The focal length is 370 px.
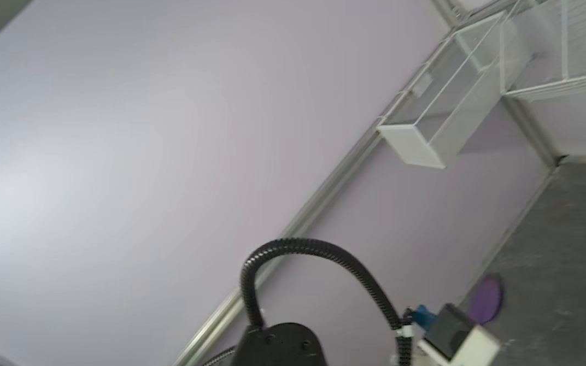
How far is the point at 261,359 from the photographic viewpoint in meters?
0.239

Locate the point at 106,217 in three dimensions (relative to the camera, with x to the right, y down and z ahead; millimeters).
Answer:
(-310, 57, 681)

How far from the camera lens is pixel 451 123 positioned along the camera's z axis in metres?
0.624

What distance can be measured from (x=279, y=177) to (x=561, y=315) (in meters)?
0.551

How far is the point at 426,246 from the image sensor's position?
2.709ft

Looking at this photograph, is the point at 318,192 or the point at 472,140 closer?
the point at 318,192

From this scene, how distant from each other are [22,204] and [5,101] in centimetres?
15.0

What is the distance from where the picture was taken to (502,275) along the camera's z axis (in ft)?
2.318

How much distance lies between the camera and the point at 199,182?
70.2 centimetres

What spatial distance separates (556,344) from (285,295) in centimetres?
50.2

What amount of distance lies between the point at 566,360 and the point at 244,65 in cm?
71.0

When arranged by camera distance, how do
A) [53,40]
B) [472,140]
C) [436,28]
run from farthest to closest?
[472,140] → [436,28] → [53,40]

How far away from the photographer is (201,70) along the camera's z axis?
693 millimetres

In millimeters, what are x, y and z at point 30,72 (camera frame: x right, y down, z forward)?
(-398, -157, 654)

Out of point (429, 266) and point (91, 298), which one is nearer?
point (91, 298)

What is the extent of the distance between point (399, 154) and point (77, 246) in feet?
1.984

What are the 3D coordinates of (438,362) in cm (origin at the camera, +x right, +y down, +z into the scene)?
(10.3, 11.8, 23.9)

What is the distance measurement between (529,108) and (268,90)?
614mm

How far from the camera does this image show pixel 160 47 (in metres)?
0.681

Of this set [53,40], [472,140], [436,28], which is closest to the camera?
[53,40]

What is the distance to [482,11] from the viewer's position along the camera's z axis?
2.220 ft

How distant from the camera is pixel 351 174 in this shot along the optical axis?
2.553ft

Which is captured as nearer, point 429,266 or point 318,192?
point 318,192
